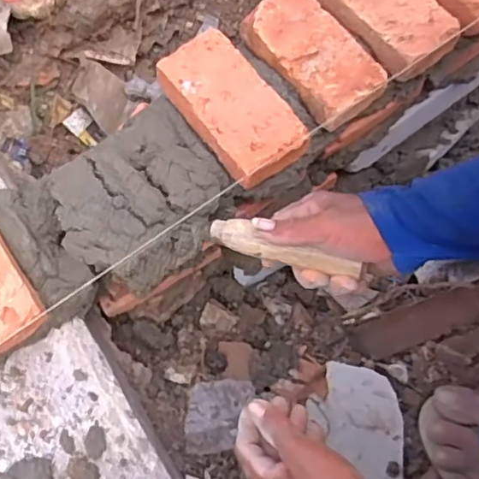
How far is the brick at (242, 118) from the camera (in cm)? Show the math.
Opposite edges: (183, 44), (284, 168)
Physical size ≈ 16.3 cm
Apparent size = √((284 - 183)² + (168 - 44)²) = 160 px
Focal length ≈ 590 px
Depth = focal length · physical size / apparent size = 590 · 16.3 / 160 = 60.1 cm
